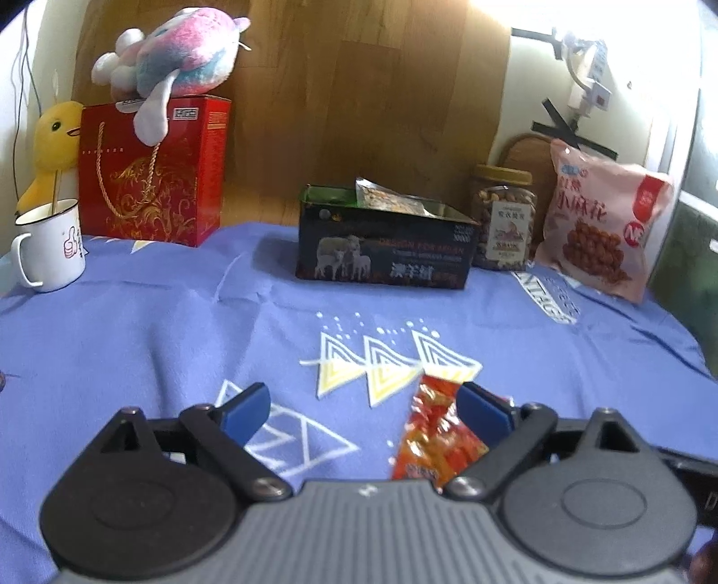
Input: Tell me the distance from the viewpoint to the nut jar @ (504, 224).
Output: The camera is 449 millimetres from the nut jar @ (504, 224).
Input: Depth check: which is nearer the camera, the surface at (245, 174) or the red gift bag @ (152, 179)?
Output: The red gift bag @ (152, 179) is nearer.
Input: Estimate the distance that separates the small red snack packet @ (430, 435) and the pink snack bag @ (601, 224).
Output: 463 millimetres
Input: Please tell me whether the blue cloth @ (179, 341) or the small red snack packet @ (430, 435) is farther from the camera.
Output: It's the blue cloth.
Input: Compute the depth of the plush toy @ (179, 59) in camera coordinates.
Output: The camera is 251 millimetres from the plush toy @ (179, 59).
